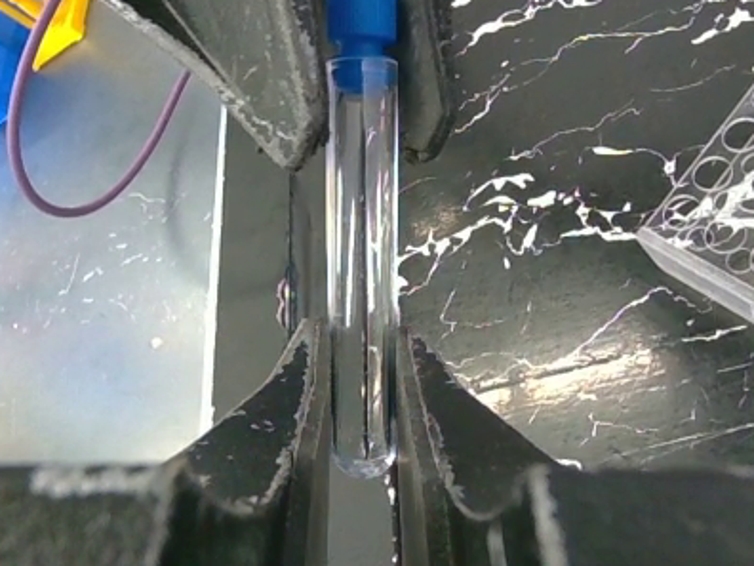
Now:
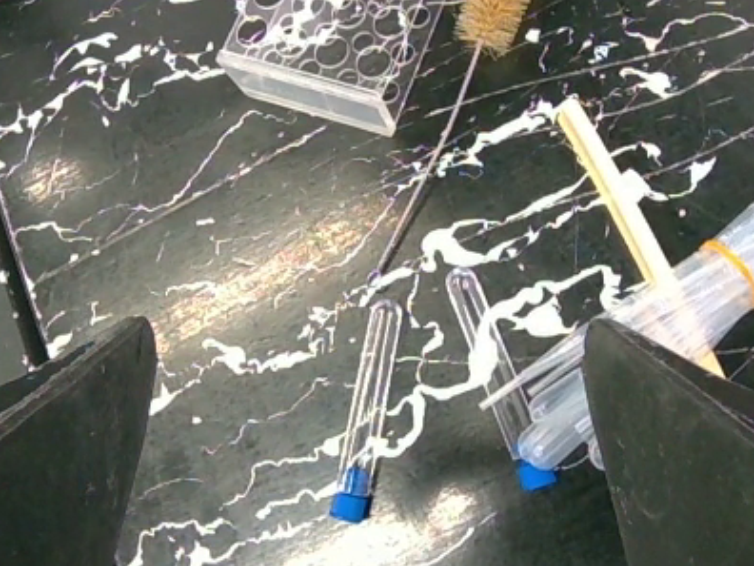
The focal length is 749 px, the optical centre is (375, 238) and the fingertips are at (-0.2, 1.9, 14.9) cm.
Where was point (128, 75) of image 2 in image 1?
[537, 220]
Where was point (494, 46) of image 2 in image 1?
out of view
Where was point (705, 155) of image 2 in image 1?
out of view
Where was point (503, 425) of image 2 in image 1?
out of view
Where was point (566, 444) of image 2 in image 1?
out of view
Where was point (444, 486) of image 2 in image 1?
out of view
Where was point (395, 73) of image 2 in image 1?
out of view
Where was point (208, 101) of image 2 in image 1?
[614, 266]
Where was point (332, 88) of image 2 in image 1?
out of view
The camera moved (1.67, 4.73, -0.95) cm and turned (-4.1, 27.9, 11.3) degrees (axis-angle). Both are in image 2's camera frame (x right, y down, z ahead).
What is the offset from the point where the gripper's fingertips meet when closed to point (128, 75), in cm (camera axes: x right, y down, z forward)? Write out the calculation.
Same point in image 1: (537, 220)
Lens distortion: small
Corrected for the turn = (537, 220) rotated by (4.1, -27.9, -11.3) degrees = (154, 170)
Disparity in y = 170 - 75 = 95 px
Pixels from centre = 170 - 238 = -68 px
Depth = (focal length · move down - pixels from centre · move ahead) / disparity = (749 · 4.73 - (-68) · (-0.95)) / 95 = (3542.77 - 64.6) / 95 = 3478.17 / 95 = 36.6 cm
Right of the camera = (x - centre x) · depth / focal length = (128 - 375) · 36.6 / 749 = -12.1 cm
Down from the camera = (y - centre y) · depth / focal length = (75 - 238) · 36.6 / 749 = -8.0 cm
From the fingertips = (right, down, depth) - fingertips = (-12.1, -8.0, 36.6) - (-0.2, 1.9, 14.9) = (-11.9, -9.9, 21.7) cm
Between the fingers? no
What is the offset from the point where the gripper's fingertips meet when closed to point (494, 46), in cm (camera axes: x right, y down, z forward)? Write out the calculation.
Same point in image 1: out of view, so can't triangulate
Depth ≈ 31.3 cm
Right of the camera = (x - centre x) · depth / focal length = (494 - 375) · 31.3 / 749 = 5.0 cm
Down from the camera = (y - centre y) · depth / focal length = (46 - 238) · 31.3 / 749 = -8.0 cm
From the fingertips = (right, down, depth) - fingertips = (5.0, -8.0, 31.3) - (-0.2, 1.9, 14.9) = (5.2, -9.9, 16.4) cm
Between the fingers? no
